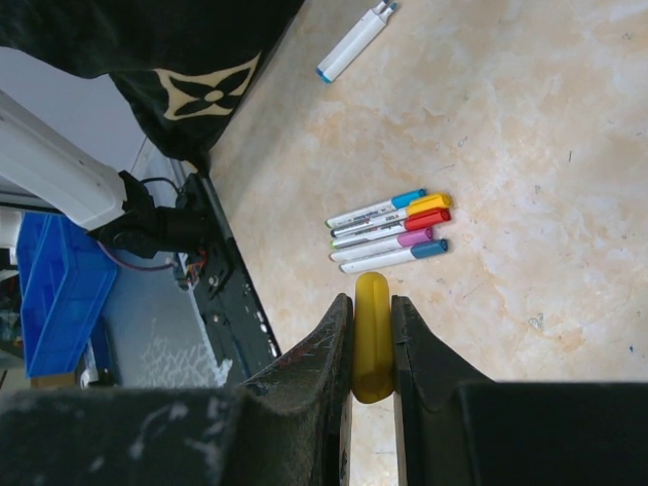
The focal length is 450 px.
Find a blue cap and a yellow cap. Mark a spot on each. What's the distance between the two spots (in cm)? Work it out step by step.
Blue cap: at (430, 249), depth ~ 36.7 cm
Yellow cap: at (436, 200), depth ~ 36.5 cm
Difference across the image ~ 4.0 cm
Depth difference = 36.7 - 36.5 = 0.2 cm
Distance = sqrt(difference across the image**2 + depth difference**2) = sqrt(4.0**2 + 0.2**2) = 4.0 cm
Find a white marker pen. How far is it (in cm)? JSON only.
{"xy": [370, 26], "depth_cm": 43.4}
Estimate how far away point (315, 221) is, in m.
0.483
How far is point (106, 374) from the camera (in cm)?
83.0
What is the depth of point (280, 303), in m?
0.513
